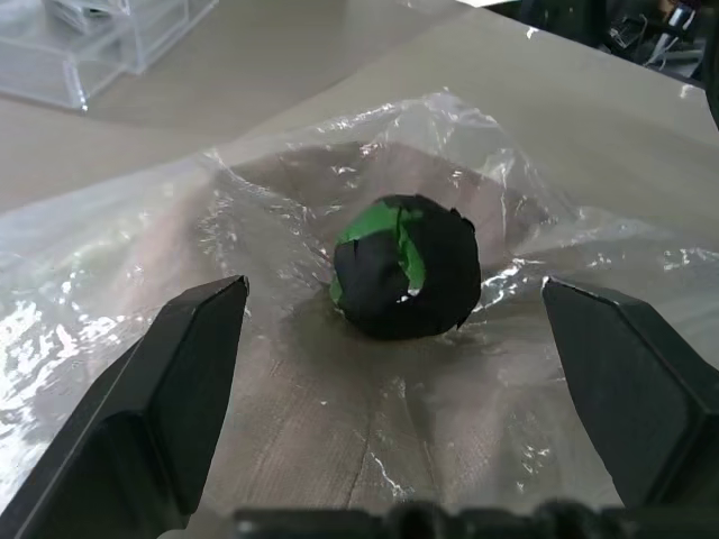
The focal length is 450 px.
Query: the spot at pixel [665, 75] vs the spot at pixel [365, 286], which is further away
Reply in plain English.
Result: The spot at pixel [665, 75].
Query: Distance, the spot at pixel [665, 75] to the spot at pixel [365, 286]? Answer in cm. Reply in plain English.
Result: Straight line: 55.5 centimetres.
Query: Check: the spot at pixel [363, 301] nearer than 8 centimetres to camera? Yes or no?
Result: no
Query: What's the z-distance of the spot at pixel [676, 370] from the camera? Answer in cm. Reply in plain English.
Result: 6.4 centimetres, roughly.
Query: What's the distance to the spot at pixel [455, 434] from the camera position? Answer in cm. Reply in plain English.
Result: Roughly 13.6 centimetres from the viewpoint.
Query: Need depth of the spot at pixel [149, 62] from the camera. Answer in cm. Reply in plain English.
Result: It's 27.7 centimetres away.
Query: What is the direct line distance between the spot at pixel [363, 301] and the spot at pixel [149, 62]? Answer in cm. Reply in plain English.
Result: Roughly 23.9 centimetres in a straight line.
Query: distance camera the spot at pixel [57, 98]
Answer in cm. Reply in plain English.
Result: That's 23.2 centimetres.
